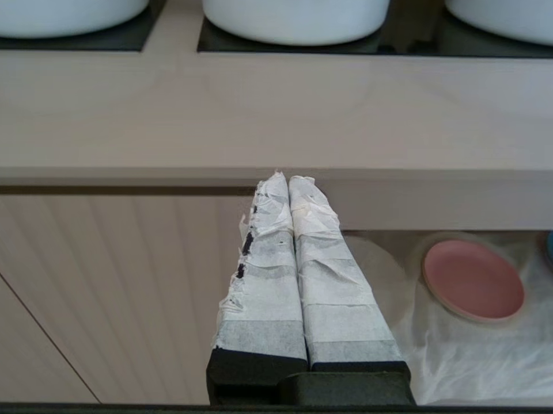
point (92, 328) further than 85 cm from cam
Write 1 for yes and 0 for no. 0
Need depth of point (33, 131) from the camera. Report lengths in cm. No need to be exact. Answer in a sentence. That's 39 cm.
How far away from the viewer does point (417, 313) sit? Report lengths in cm. No need to be exact. Tell me briefly. Roughly 75 cm.
Estimate how far from the lens point (103, 388) is. Report lengths in cm. No need to be exact. Answer in a sentence. It's 72 cm away.
Guess how far point (437, 95) is from the lens. Report lengths in cm. No need to be exact. Tell me briefly. 50 cm, roughly.
How far are point (33, 131) and point (522, 222) from each other? Report lengths in cm. No need to be exact. Tell me briefly. Somewhere around 56 cm.
distance from camera to point (140, 76)? Report lengths in cm. No need to be exact. Tell me briefly. Roughly 49 cm from the viewpoint.
distance from camera to point (522, 222)? Report lengths in cm. No need to be exact. Tell me briefly. Depth: 45 cm.
